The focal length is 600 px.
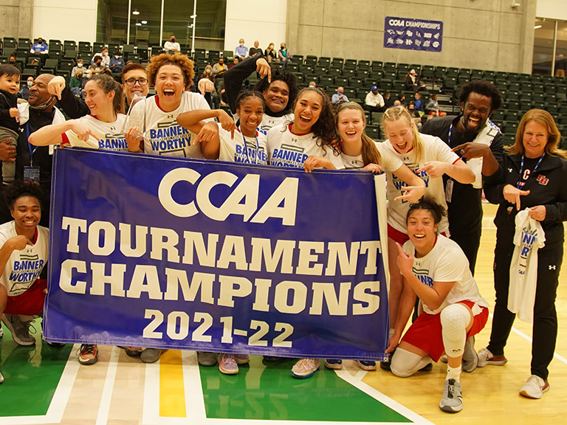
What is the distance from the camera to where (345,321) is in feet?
12.8

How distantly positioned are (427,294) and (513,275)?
1.95 feet

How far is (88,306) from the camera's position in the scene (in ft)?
12.3

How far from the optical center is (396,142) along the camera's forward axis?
401 centimetres

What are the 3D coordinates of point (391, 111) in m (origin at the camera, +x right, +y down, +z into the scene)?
(0.70, -0.66, 4.00)

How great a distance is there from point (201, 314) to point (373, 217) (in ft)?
4.14

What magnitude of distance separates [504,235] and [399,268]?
0.75m

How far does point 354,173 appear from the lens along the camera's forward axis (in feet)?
12.6

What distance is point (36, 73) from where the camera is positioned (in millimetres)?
17306

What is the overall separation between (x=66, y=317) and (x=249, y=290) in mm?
1177

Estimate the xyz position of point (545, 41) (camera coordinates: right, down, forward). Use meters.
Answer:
(11.11, -7.26, 26.42)

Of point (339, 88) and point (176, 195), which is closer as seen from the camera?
point (176, 195)

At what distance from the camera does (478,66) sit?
24584mm

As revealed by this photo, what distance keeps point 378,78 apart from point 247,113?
17805mm

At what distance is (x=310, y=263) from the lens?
3830 mm

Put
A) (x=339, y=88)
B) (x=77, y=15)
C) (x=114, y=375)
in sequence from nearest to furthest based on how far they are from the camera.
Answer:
1. (x=114, y=375)
2. (x=339, y=88)
3. (x=77, y=15)

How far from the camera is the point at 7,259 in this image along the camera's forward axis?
350cm

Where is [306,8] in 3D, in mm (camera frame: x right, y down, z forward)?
(854, -7598, 22560)

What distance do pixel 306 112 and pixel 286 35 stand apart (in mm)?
19713

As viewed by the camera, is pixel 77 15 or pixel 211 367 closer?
pixel 211 367

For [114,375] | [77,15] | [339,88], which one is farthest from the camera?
[77,15]

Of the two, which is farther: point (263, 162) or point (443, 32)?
point (443, 32)

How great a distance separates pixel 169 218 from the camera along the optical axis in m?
3.73
